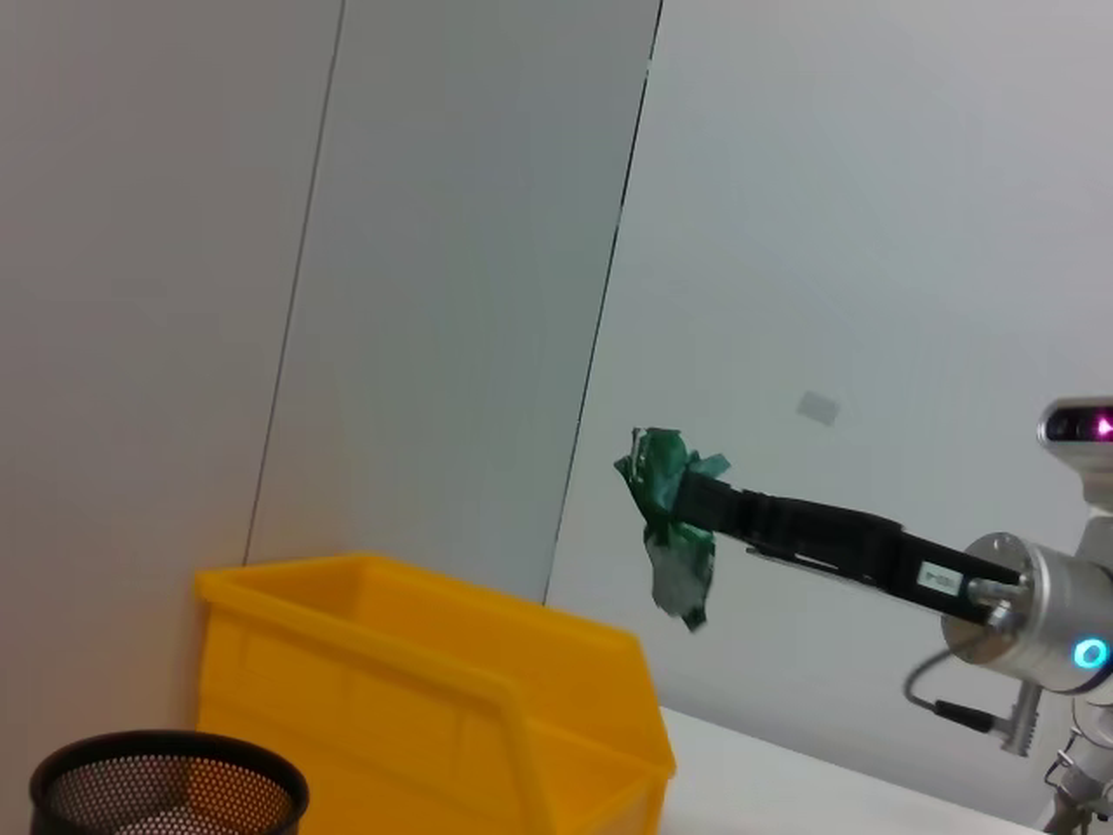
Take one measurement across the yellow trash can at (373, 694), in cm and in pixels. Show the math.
Real size ≈ 22.7 cm
Edges: (200, 694), (654, 694)
Apparent size = 654 − 200 = 454 px
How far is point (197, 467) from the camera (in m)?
0.510
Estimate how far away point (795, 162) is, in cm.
85.2
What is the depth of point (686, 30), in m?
0.887
